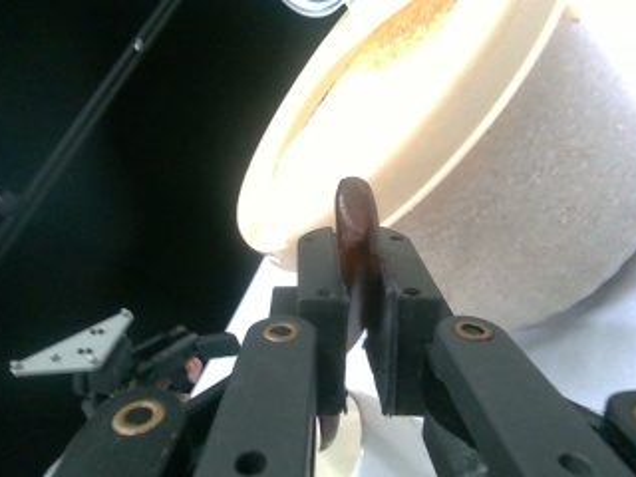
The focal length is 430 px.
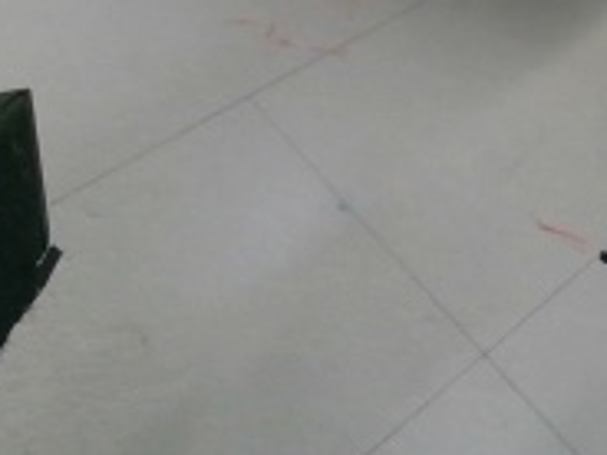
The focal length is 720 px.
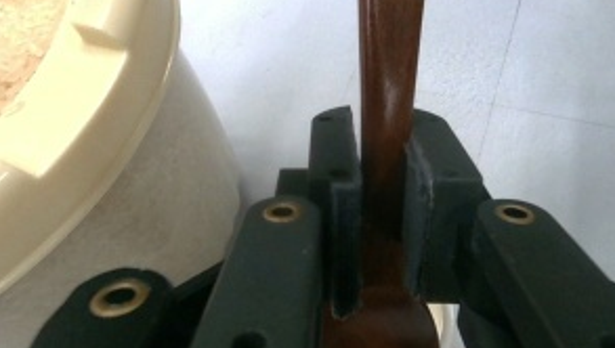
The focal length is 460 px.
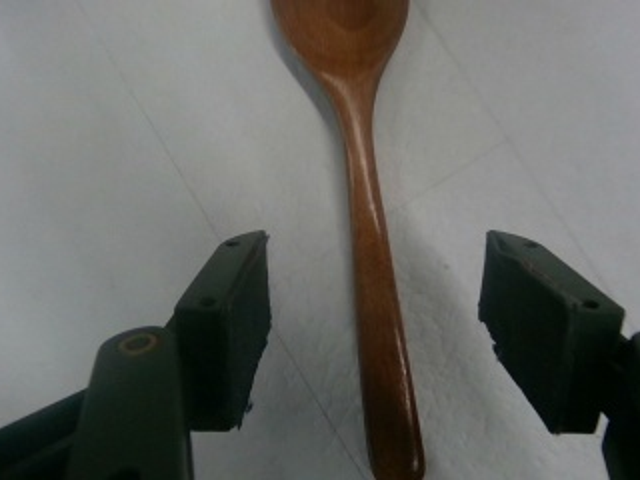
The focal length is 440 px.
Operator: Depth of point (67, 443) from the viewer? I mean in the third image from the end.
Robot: 14.7 centimetres.
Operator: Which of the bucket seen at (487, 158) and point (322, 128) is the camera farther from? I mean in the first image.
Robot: Point (322, 128).
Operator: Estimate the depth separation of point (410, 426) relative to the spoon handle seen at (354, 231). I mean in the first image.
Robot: 13.3 centimetres.
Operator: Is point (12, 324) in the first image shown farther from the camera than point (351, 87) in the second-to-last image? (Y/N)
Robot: Y.
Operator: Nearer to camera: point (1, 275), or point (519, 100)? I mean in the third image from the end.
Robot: Point (1, 275).
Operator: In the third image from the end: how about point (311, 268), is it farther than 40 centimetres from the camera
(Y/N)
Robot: N.
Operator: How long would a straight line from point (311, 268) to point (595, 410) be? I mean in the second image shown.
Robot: 7.2 centimetres.
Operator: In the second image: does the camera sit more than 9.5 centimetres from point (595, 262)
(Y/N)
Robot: Y.
